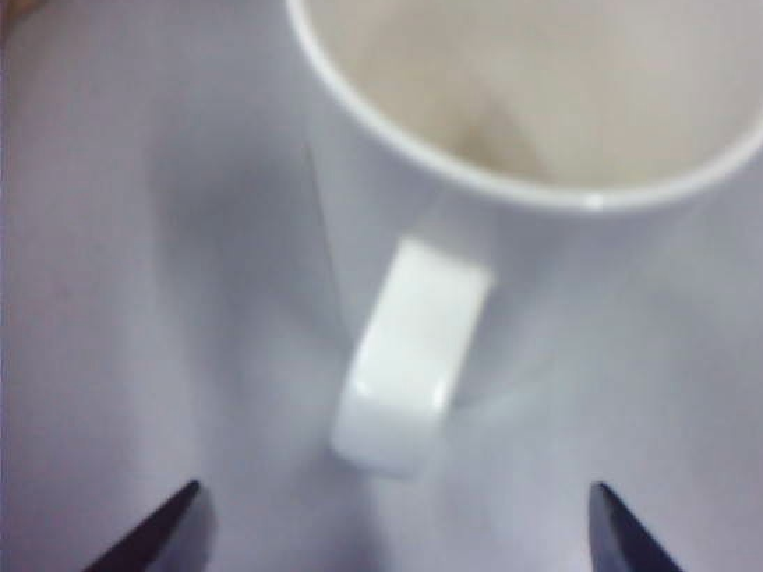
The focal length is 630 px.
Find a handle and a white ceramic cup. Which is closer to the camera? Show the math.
Handle: at (433, 296), depth ≈ 9.6 cm
White ceramic cup: at (537, 76), depth ≈ 15.6 cm
Comparison: 9.6 < 15.6
Closer to the camera: handle
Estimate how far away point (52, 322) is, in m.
0.185
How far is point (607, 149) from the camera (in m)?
0.150
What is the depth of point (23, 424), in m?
0.171
